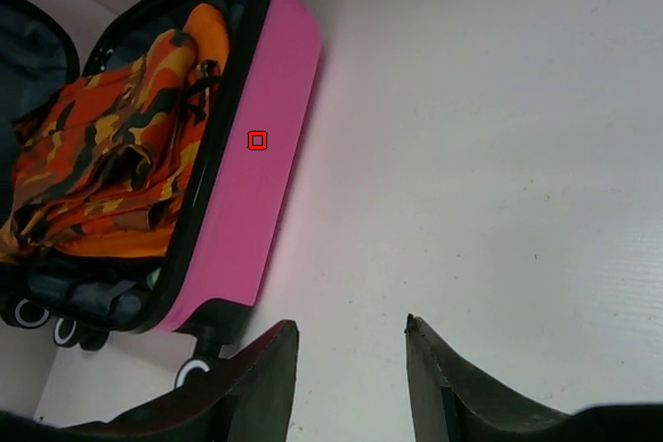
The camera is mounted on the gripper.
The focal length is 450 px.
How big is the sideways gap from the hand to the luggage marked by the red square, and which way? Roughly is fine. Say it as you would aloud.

left: ten centimetres

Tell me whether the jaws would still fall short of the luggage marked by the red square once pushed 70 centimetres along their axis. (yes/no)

no

